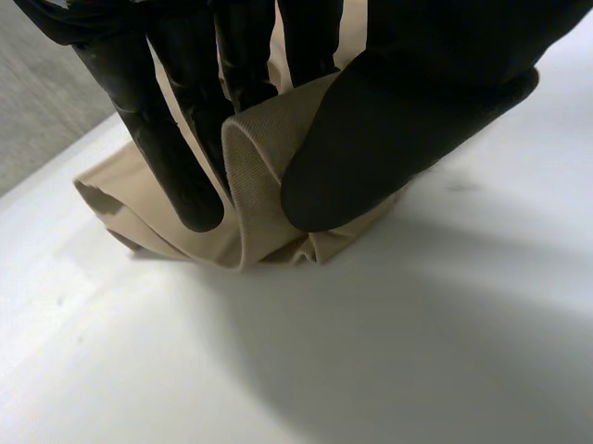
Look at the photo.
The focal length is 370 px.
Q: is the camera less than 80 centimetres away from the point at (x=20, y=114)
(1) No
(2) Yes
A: 2
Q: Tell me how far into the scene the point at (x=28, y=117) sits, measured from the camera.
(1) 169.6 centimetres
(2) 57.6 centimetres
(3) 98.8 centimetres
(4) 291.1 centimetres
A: 2
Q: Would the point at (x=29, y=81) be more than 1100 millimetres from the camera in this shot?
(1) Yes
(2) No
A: 2
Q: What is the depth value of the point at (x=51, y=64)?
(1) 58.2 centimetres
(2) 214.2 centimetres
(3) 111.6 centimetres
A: 1
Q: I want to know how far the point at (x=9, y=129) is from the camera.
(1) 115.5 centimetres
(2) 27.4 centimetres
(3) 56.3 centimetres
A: 3
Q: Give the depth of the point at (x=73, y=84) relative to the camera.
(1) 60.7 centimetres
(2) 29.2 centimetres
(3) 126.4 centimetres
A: 1
